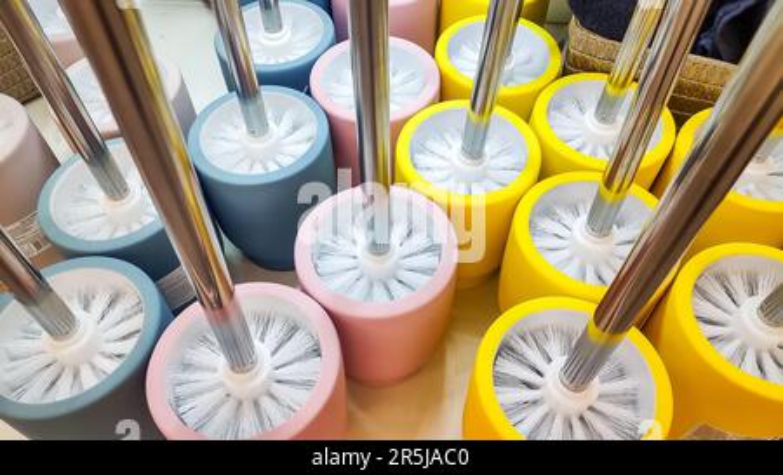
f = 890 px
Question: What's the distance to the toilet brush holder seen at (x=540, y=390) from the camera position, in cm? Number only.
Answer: 50.3

